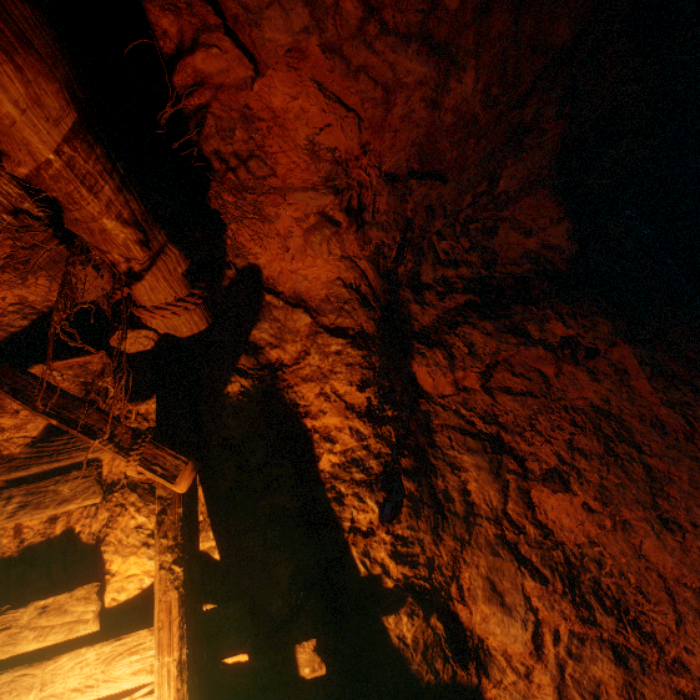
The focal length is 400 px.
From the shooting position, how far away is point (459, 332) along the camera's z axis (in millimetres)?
3418

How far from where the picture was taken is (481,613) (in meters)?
2.66

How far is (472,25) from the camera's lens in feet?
7.51

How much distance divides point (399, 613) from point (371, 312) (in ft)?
6.61

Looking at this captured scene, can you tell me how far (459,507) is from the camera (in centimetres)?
288

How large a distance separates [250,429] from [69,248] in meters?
1.63

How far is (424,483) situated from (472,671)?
3.74 feet

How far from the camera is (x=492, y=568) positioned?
8.99 feet

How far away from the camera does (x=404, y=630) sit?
8.24ft

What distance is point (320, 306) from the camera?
9.83 feet

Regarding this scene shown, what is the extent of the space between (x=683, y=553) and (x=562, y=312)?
72.2 inches

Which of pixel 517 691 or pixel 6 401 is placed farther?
pixel 6 401

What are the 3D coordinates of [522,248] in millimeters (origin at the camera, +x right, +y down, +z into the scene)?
(1566, -924, 3582)

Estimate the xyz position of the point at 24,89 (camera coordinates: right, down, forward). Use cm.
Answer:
(-113, -91, 136)

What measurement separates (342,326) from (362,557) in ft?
5.14

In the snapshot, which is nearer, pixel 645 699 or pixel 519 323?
pixel 645 699

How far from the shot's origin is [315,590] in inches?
102

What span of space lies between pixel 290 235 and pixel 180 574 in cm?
220

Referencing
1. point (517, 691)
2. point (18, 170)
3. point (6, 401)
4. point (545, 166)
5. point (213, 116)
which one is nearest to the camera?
point (18, 170)

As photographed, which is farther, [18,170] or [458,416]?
[458,416]

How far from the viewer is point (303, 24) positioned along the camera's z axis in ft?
6.69

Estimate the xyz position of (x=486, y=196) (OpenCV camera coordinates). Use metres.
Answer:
(1.21, -1.37, 3.50)

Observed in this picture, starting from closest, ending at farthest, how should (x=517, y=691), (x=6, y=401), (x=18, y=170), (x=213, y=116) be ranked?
(x=18, y=170) < (x=213, y=116) < (x=517, y=691) < (x=6, y=401)
